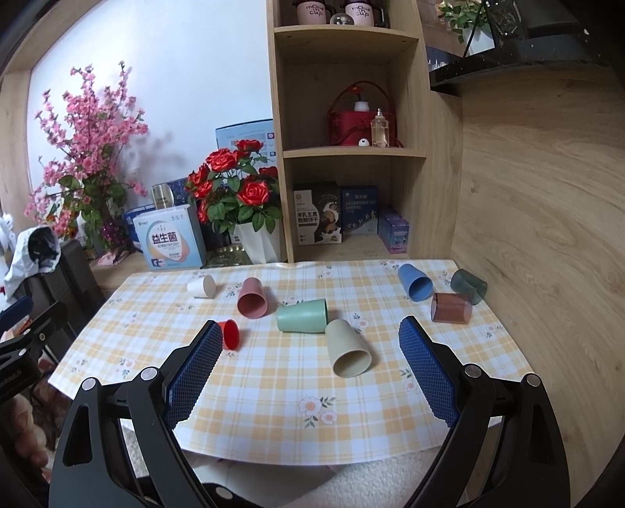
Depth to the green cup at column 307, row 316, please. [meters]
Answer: 0.482 m
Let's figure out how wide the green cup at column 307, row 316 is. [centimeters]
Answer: 6.3 cm
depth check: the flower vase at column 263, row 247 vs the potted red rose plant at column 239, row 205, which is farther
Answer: the flower vase
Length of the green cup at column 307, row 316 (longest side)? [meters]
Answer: 0.106 m
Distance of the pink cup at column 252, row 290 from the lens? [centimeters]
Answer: 54.9 cm
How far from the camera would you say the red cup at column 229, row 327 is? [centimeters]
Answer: 47.6 cm
